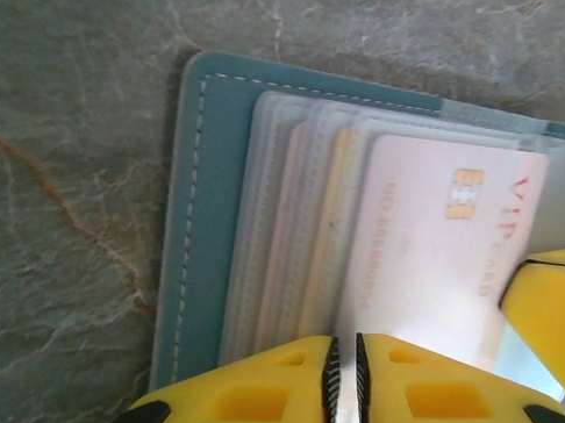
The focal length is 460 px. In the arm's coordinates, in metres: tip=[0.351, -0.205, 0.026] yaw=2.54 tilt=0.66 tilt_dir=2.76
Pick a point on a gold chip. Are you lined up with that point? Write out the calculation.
Gold chip: pixel (467, 193)
Spot straight below the gripper: (343, 353)
Offset right in the picture ≈ 0.033 m
Offset up in the picture ≈ 0.028 m
Picture right, in the arm's axes = (cos(yaw), sin(yaw)) = (cos(2.54), sin(2.54)) = (-0.824, 0.566)
Picture up, in the arm's axes = (-sin(yaw), cos(yaw)) = (-0.566, -0.824)
Move = offset right × picture right + offset up × picture up = 0.033 × (-0.824, 0.566) + 0.028 × (-0.566, -0.824) = (-0.043, -0.004) m
Goal = tip + move = (0.351, -0.205) + (-0.043, -0.004) = (0.308, -0.209) m
Length of the move = √((-0.043)² + (-0.004)²) = 0.043 m
Lined up (within 0.02 m)? 0.043 ≥ 0.02, so no
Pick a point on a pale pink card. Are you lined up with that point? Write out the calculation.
Pale pink card: pixel (426, 243)
Spot straight below the gripper: (343, 353)
Offset right in the picture ≈ 0.021 m
Offset up in the picture ≈ 0.019 m
Picture right, in the arm's axes = (cos(yaw), sin(yaw)) = (cos(2.54), sin(2.54)) = (-0.824, 0.566)
Picture up, in the arm's axes = (-sin(yaw), cos(yaw)) = (-0.566, -0.824)
Move = offset right × picture right + offset up × picture up = 0.021 × (-0.824, 0.566) + 0.019 × (-0.566, -0.824) = (-0.028, -0.004) m
Goal = tip + move = (0.351, -0.205) + (-0.028, -0.004) = (0.323, -0.209) m
Length of the move = √((-0.028)² + (-0.004)²) = 0.028 m
Lined up (within 0.02 m)? 0.028 ≥ 0.02, so no
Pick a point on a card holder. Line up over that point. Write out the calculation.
Card holder: pixel (200, 231)
Spot straight below the gripper: (343, 353)
Offset right in the picture ≈ -0.023 m
Offset up in the picture ≈ 0.029 m
Picture right, in the arm's axes = (cos(yaw), sin(yaw)) = (cos(2.54), sin(2.54)) = (-0.824, 0.566)
Picture up, in the arm's axes = (-sin(yaw), cos(yaw)) = (-0.566, -0.824)
Move = offset right × picture right + offset up × picture up = -0.023 × (-0.824, 0.566) + 0.029 × (-0.566, -0.824) = (0.003, -0.037) m
Goal = tip + move = (0.351, -0.205) + (0.003, -0.037) = (0.354, -0.242) m
Length of the move = √(0.003² + (-0.037)²) = 0.037 m
Lined up to begin with (within 0.02 m)? 0.037 ≥ 0.02, so no
